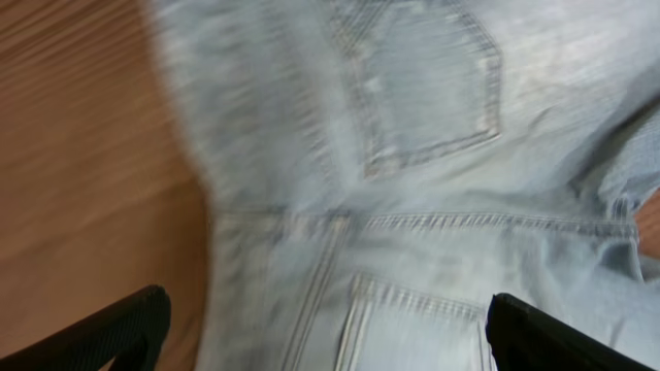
* **camera-to-jeans near 420,134 distance:** 25 cm
* **required lateral move for the jeans near 420,134:** right
